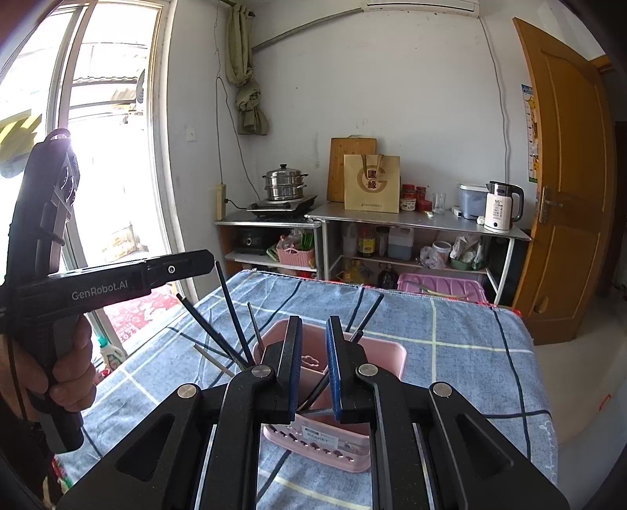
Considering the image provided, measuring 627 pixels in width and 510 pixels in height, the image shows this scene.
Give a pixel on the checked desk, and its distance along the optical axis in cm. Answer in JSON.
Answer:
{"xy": [450, 353], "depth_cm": 36.1}

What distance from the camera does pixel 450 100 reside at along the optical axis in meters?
1.066

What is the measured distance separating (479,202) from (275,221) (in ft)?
3.821

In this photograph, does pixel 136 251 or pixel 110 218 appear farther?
pixel 136 251

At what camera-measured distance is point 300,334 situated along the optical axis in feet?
0.350

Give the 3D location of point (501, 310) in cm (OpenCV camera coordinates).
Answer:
(44.7, 11.1, 43.2)

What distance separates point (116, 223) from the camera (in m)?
2.891

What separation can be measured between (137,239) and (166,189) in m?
2.829

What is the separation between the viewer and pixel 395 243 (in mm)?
1450

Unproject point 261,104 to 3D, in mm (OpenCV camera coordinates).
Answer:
(-379, -1214, 1523)

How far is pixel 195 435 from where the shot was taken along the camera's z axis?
0.048 meters

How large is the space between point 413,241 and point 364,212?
0.390 metres

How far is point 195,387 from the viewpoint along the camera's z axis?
2.48 inches

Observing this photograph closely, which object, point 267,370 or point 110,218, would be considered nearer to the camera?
point 267,370

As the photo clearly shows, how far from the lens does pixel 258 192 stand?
1.798 metres

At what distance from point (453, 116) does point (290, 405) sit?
5.496 feet

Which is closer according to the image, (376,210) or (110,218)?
(376,210)

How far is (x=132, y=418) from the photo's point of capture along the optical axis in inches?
9.69
